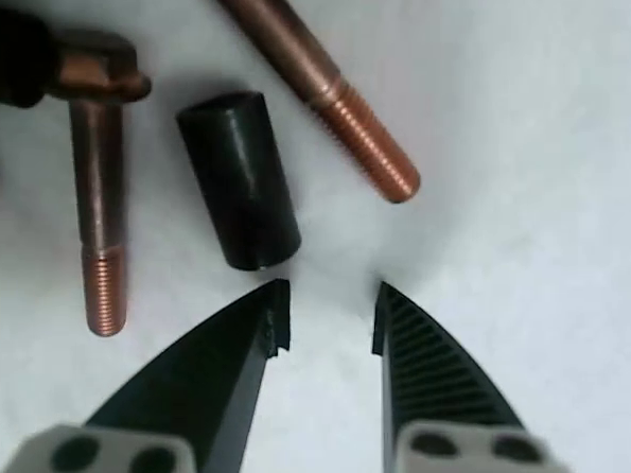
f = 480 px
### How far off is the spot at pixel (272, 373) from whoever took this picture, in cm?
13.6

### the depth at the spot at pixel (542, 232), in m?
0.111

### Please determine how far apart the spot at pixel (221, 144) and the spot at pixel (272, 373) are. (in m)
0.071

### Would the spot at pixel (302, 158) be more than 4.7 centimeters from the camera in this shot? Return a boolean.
True

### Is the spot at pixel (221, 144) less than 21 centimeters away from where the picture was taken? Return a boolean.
True

